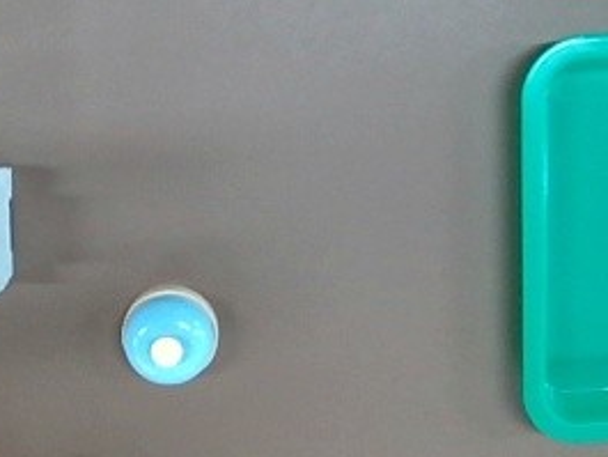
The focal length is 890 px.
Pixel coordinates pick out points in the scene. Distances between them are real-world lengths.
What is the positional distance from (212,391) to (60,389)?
10.4 centimetres

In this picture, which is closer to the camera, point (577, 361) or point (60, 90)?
point (60, 90)

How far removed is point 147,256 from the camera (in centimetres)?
58.6

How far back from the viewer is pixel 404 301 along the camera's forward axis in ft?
1.982

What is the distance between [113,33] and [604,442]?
0.434 meters

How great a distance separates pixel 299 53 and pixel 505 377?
26.0 cm

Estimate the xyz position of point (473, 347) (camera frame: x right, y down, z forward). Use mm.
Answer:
(114, 81, 614)

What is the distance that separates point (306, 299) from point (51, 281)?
0.171 metres

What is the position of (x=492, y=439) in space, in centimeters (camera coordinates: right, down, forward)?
(12.9, 14.6, 62.9)

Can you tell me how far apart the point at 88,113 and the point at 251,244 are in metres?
0.136

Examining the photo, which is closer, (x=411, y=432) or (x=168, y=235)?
(x=168, y=235)

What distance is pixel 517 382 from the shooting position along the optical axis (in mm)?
621

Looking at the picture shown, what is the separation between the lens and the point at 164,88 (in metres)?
0.564

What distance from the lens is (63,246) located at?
58.0cm

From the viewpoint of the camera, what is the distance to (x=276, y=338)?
1.980 ft

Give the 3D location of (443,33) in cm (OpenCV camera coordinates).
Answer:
(8.7, -12.3, 56.9)

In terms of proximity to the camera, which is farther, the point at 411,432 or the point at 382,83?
the point at 411,432

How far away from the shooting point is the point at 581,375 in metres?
0.621

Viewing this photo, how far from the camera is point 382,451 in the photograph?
626 mm

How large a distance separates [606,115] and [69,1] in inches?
13.78

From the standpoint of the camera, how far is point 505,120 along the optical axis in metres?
0.583
